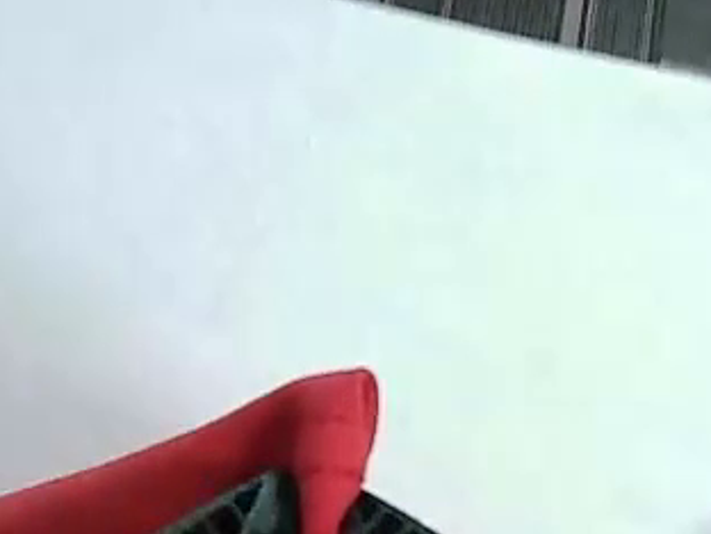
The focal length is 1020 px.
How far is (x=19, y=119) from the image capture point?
31.6cm

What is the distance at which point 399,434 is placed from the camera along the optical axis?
0.276 metres

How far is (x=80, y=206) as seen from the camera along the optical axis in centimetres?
30.3

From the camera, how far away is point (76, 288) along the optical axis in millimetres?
290

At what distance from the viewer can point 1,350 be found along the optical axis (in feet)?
0.915

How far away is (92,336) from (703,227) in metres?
0.182

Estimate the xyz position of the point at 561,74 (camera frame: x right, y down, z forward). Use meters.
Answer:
(0.066, -0.061, 0.333)

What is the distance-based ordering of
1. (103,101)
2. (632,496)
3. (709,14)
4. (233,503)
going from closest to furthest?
(233,503) < (632,496) < (103,101) < (709,14)

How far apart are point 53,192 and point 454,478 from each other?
0.143 m

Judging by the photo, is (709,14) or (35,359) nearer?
(35,359)

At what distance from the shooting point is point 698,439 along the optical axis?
0.922 feet

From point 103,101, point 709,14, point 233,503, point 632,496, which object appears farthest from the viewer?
point 709,14

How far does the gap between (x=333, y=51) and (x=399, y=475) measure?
5.50 inches

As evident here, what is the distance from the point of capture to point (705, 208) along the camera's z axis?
12.36 inches

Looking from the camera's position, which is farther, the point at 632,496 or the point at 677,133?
the point at 677,133

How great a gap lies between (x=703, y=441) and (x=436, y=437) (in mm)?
74

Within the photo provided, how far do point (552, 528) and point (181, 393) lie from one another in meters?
0.106

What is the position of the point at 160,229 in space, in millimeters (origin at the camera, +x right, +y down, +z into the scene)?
(-57, -11, 301)

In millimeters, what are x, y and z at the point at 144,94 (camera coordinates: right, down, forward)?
(-65, -52, 322)

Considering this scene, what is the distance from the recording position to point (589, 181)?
31.6 cm

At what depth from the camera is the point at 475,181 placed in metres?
0.314

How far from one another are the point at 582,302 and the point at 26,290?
0.158m

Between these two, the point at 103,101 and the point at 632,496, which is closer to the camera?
the point at 632,496
